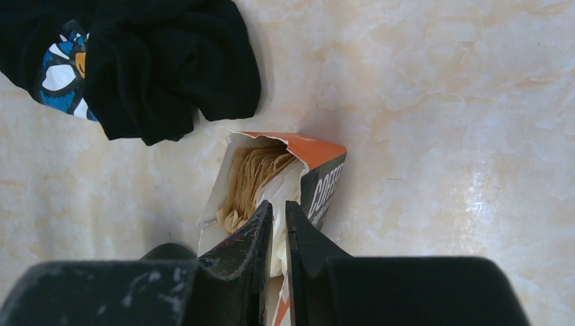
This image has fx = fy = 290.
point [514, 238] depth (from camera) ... 0.241 m
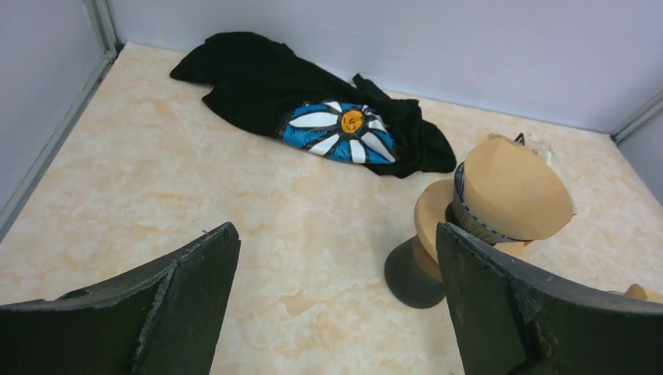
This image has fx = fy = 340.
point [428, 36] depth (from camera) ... 0.660 m
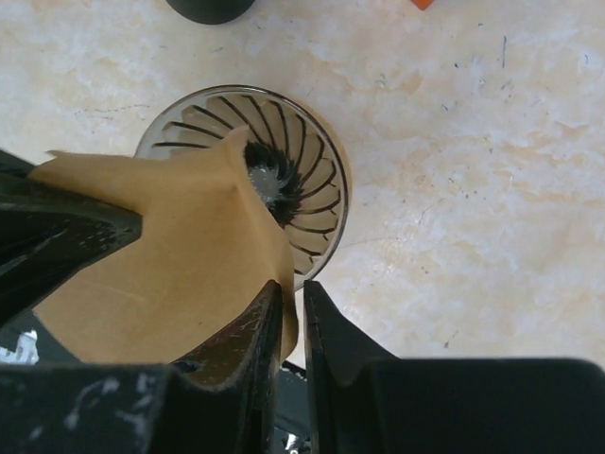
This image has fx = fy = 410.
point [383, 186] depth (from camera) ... 0.359 m
